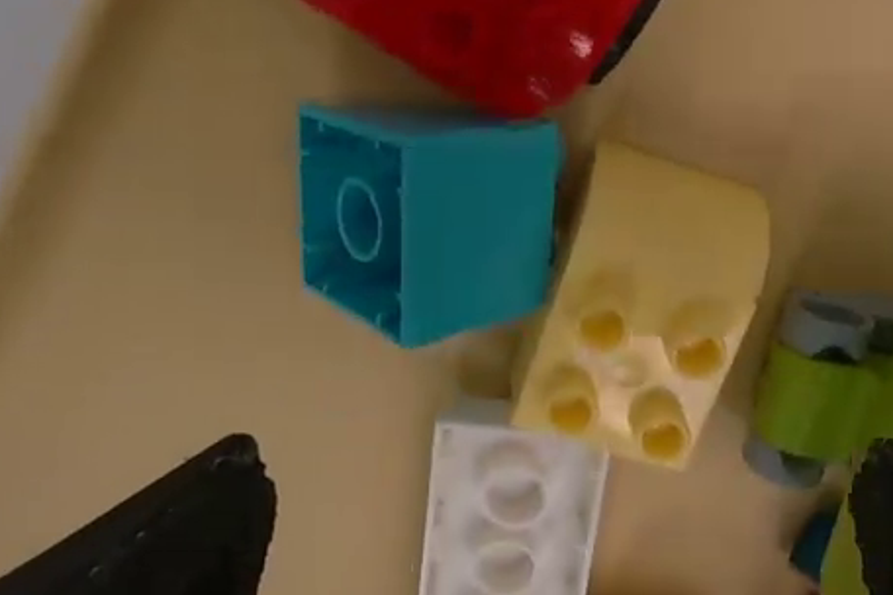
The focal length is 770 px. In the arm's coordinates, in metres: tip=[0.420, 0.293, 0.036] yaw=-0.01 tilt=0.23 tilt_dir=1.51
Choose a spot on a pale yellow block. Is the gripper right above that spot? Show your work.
Pale yellow block: pixel (641, 302)
Where the gripper would land: (556, 364)
Error right in the image ≈ 0.014 m
Error up in the image ≈ 0.010 m
Image right, in the arm's axes = (cos(yaw), sin(yaw)) = (cos(-0.01), sin(-0.01)) = (1.000, -0.010)
Image up, in the arm's axes = (-sin(yaw), cos(yaw)) = (0.010, 1.000)
Move = error right × image right + error up × image up = 0.014 × (1.000, -0.010) + 0.010 × (0.010, 1.000) = (0.014, 0.010) m
Goal = tip + move = (0.420, 0.293) + (0.014, 0.010) = (0.434, 0.303) m
Distance to move = √(0.014² + 0.010²) = 0.017 m
Lined up (within 0.02 m)? 0.017 < 0.02, so yes
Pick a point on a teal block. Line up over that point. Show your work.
Teal block: pixel (431, 222)
Where the gripper would land: (556, 364)
Error right in the image ≈ -0.018 m
Error up in the image ≈ 0.027 m
Image right, in the arm's axes = (cos(yaw), sin(yaw)) = (cos(-0.01), sin(-0.01)) = (1.000, -0.010)
Image up, in the arm's axes = (-sin(yaw), cos(yaw)) = (0.010, 1.000)
Move = error right × image right + error up × image up = -0.018 × (1.000, -0.010) + 0.027 × (0.010, 1.000) = (-0.018, 0.027) m
Goal = tip + move = (0.420, 0.293) + (-0.018, 0.027) = (0.402, 0.320) m
Distance to move = √((-0.018)² + 0.027²) = 0.032 m
Lined up to begin with (within 0.02 m)? 0.032 ≥ 0.02, so no
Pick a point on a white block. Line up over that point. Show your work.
White block: pixel (510, 537)
Where the gripper would land: (556, 364)
Error right in the image ≈ -0.010 m
Error up in the image ≈ -0.043 m
Image right, in the arm's axes = (cos(yaw), sin(yaw)) = (cos(-0.01), sin(-0.01)) = (1.000, -0.010)
Image up, in the arm's axes = (-sin(yaw), cos(yaw)) = (0.010, 1.000)
Move = error right × image right + error up × image up = -0.010 × (1.000, -0.010) + (-0.043) × (0.010, 1.000) = (-0.010, -0.043) m
Goal = tip + move = (0.420, 0.293) + (-0.010, -0.043) = (0.410, 0.250) m
Distance to move = √((-0.010)² + (-0.043)²) = 0.044 m
Lined up to begin with (within 0.02 m)? 0.044 ≥ 0.02, so no
